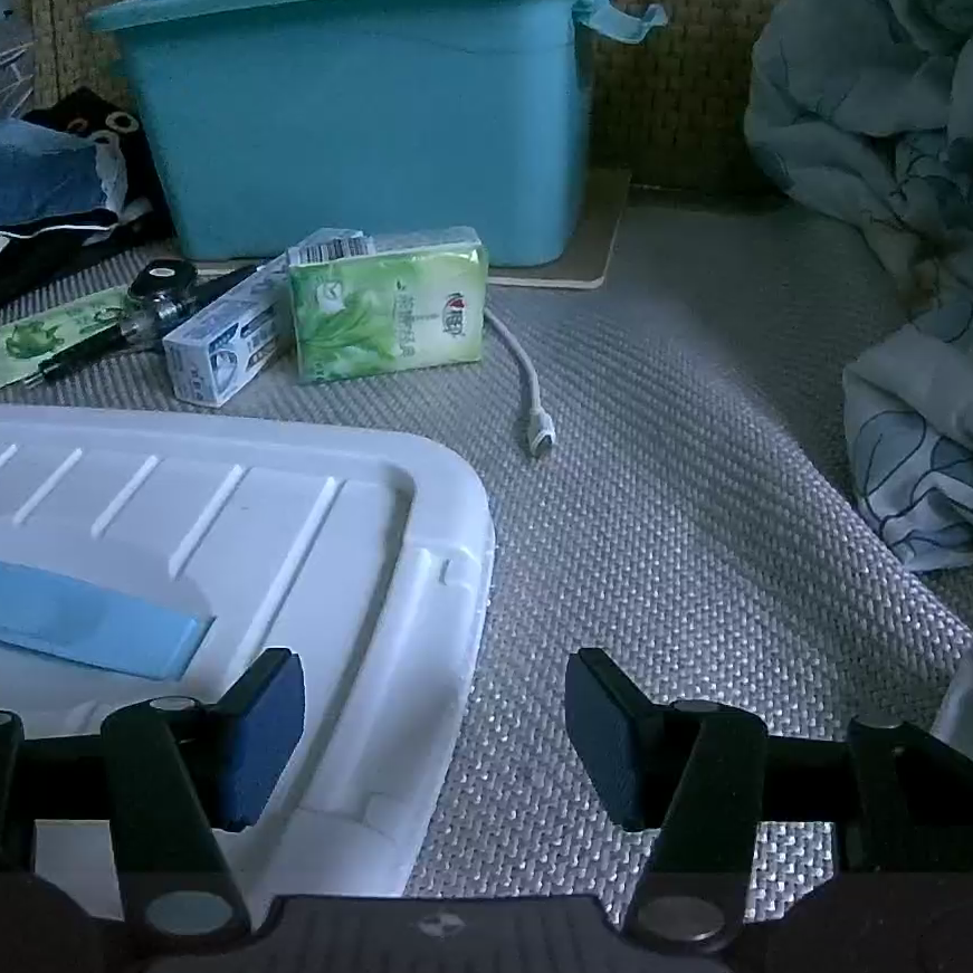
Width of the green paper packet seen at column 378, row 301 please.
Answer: Approximately 7.2 centimetres
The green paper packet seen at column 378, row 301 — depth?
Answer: Approximately 30.4 centimetres
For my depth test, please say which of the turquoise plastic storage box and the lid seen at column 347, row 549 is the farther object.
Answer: The turquoise plastic storage box
